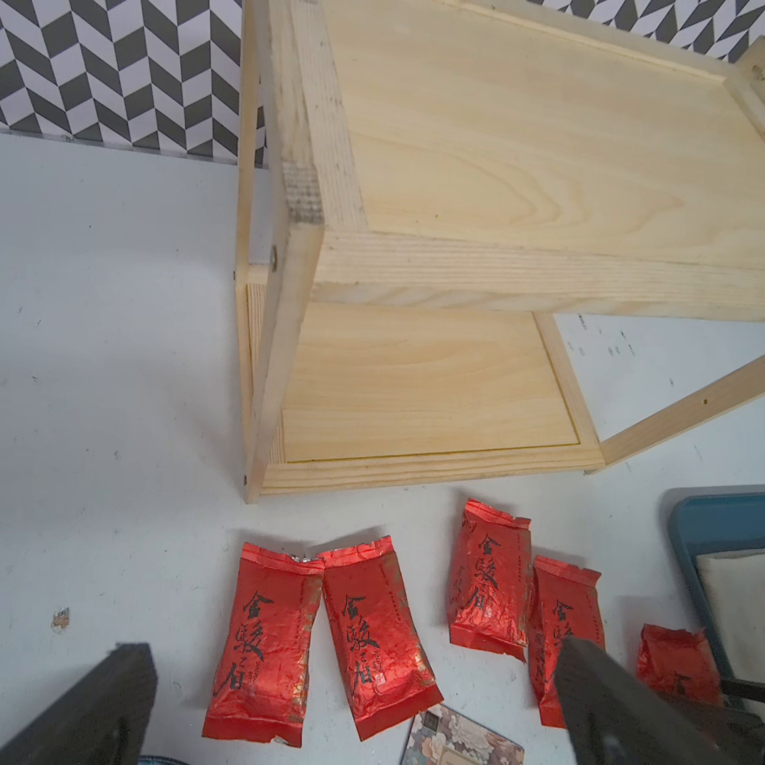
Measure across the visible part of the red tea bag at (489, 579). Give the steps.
True size ≈ 5.6 cm
Opposite edges: (452, 575), (531, 584)
Size in pixels = sqrt((531 - 452)^2 + (584 - 575)^2) = 80 px
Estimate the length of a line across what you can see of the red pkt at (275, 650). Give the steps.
True size ≈ 4.8 cm
Opposite edges: (227, 640), (308, 658)
Size in pixels = sqrt((308 - 227)^2 + (658 - 640)^2) = 83 px
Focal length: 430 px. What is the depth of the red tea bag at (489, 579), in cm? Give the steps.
Depth = focal length * true size / size in pixels = 430 * 5.6 / 80 = 30.1 cm
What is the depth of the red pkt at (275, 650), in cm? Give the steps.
Depth = focal length * true size / size in pixels = 430 * 4.8 / 83 = 24.9 cm
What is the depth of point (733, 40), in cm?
43.1
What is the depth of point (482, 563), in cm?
30.2
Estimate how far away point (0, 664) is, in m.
0.24
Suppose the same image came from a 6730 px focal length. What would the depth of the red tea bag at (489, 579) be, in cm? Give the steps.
Depth = focal length * true size / size in pixels = 6730 * 5.6 / 80 = 471.1 cm
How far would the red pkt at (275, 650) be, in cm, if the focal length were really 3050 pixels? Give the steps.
Depth = focal length * true size / size in pixels = 3050 * 4.8 / 83 = 176.4 cm
